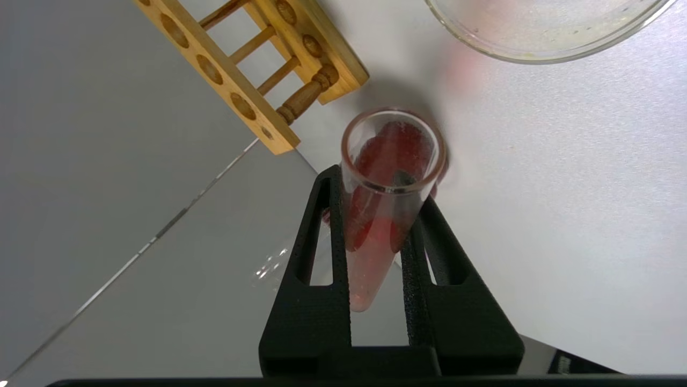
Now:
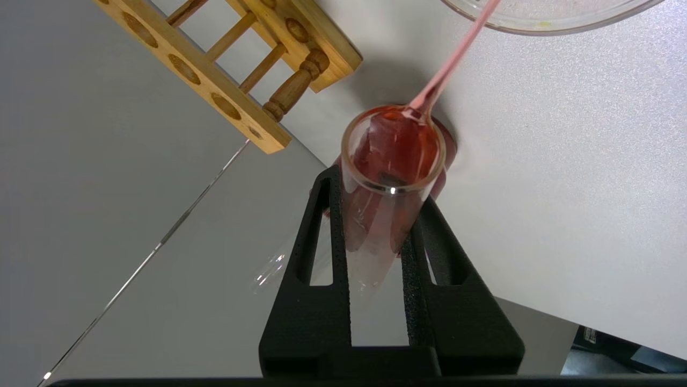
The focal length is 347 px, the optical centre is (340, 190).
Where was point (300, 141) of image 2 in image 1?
[300, 153]
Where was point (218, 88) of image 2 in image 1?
[239, 88]
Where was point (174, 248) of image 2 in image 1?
[168, 243]
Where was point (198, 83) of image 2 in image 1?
[220, 82]
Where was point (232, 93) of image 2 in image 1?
[251, 94]
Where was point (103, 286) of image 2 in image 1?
[95, 275]
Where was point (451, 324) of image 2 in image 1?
on the gripper
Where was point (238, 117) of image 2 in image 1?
[253, 117]
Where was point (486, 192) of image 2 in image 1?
[472, 209]
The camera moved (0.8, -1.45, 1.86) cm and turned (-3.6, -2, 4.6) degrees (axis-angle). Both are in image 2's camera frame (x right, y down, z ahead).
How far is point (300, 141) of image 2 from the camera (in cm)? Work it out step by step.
Match in image 1: (300, 153)
Lens distortion: small
Without the rotation = (300, 153) rotated by (3.6, 2, -4.6) degrees = (308, 134)
Shift in x = 308 - 300 = 8 px, too small to triangulate
Estimated depth ≈ 45.5 cm
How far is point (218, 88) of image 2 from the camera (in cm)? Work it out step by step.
Match in image 1: (239, 88)
Lens distortion: small
Without the rotation = (239, 88) rotated by (3.6, 2, -4.6) degrees = (241, 73)
Shift in x = 241 - 218 = 23 px
Pixels from centre = 241 - 340 = -99 px
Depth = (focal length × move right - pixels from centre × move ahead) / shift = (347 × 0.8 - (-99) × 1.86) / 23 = (277.6 - (-184.14)) / 23 = 461.74 / 23 = 20.1 cm
